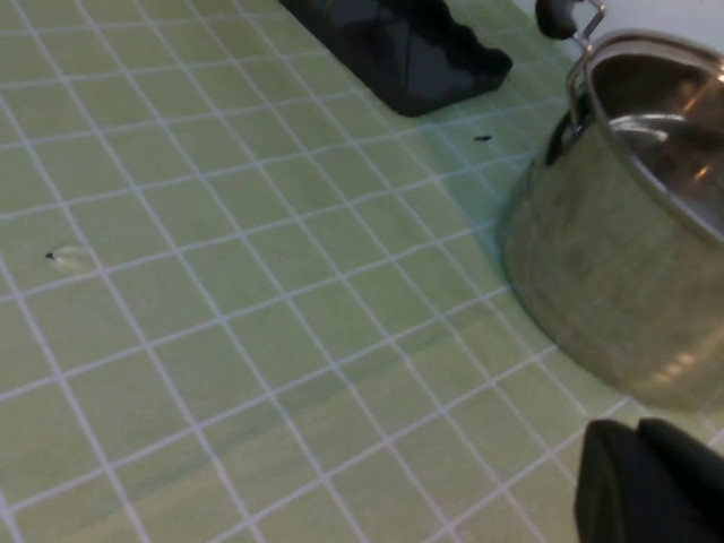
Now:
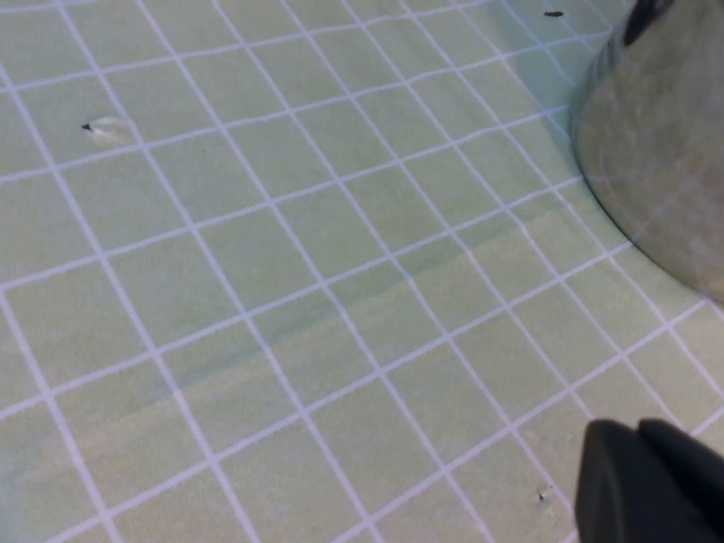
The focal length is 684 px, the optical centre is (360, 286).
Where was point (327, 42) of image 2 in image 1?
[276, 170]
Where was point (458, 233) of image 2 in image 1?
[397, 341]
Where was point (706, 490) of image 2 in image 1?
on the gripper
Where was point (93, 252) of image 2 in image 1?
[52, 373]
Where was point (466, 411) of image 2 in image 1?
[405, 513]
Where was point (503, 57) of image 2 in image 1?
[437, 178]
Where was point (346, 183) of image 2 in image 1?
[293, 299]
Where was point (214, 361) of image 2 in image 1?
[164, 474]
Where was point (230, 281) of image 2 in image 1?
[181, 395]
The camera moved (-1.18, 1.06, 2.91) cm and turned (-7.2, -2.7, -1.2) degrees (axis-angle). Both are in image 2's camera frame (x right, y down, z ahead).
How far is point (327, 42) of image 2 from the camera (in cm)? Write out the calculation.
Same point in image 1: (276, 170)
Lens distortion: small
Without the rotation = (276, 170) rotated by (7.2, 2.7, 1.2) degrees = (310, 78)
Disparity in y = 78 - 42 = 36 px
Pixels from centre = 78 - 286 = -208 px
Depth = (focal length * move down - pixels from centre * move ahead) / disparity = (684 * 1.06 - (-208) * 2.91) / 36 = (725.04 - (-605.28)) / 36 = 1330.32 / 36 = 37.0 cm
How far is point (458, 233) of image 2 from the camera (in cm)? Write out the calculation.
Same point in image 1: (397, 341)
Lens distortion: small
Without the rotation = (397, 341) rotated by (7.2, 2.7, 1.2) degrees = (429, 256)
Disparity in x = 429 - 458 = -29 px
Pixels from centre = 429 - 360 = 69 px
Depth = (focal length * move right - pixels from centre * move ahead) / disparity = (684 * (-1.18) - 69 * 2.91) / (-29) = (-807.12 - 200.79) / (-29) = -1007.91 / (-29) = 34.8 cm
